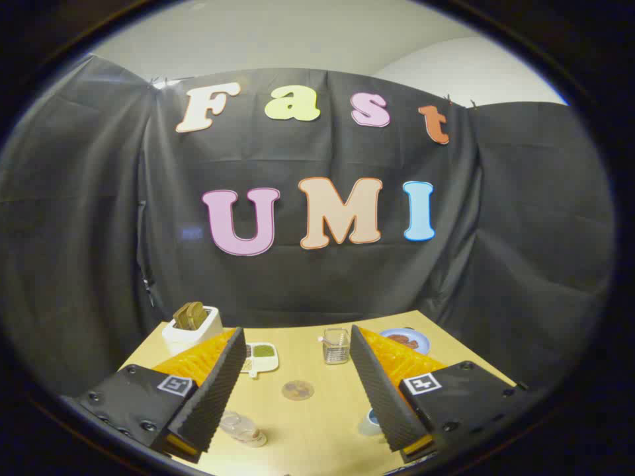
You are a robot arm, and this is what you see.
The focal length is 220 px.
[request] How far is pixel (x=210, y=303) from me, looking through this camera? A rough figure will do. Tell me briefly.
[reply] Roughly 81 cm.
[request] Please identify which of pixel (x=449, y=251) and pixel (x=221, y=143) is nearest the camera. Tell me briefly.
[reply] pixel (x=221, y=143)
[request] what is distance of pixel (x=289, y=338) to the camera
A rough figure will do. Answer in a sentence.
[reply] I'd estimate 68 cm.
[request] Pixel (x=465, y=354) is how far from the camera? A rough figure will do. Answer in a sentence.
[reply] I'd estimate 51 cm.
